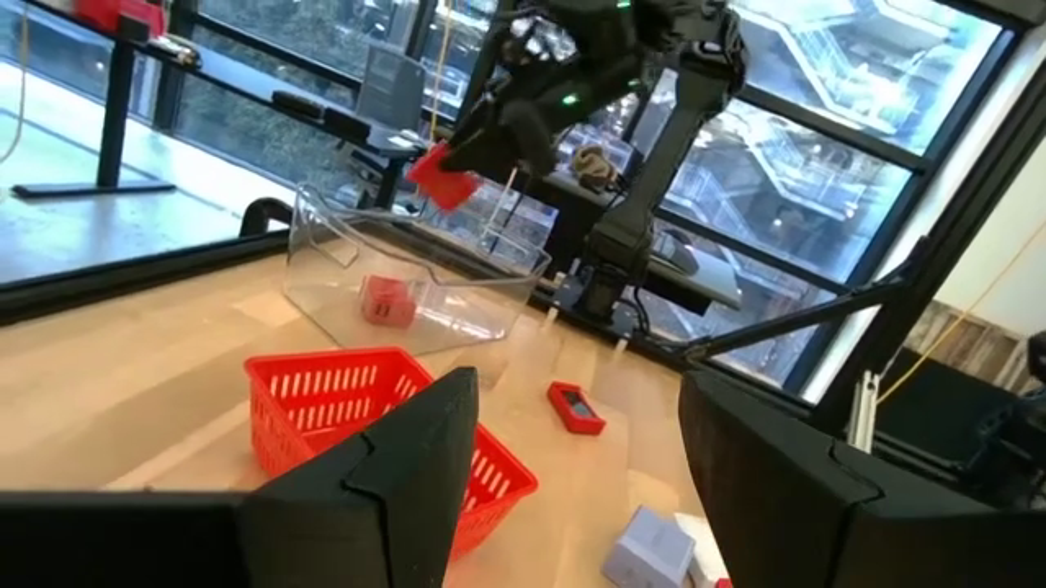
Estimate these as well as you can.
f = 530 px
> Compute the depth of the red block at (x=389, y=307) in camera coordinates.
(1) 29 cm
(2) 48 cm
(2)
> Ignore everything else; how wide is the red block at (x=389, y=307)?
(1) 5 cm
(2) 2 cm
(1)
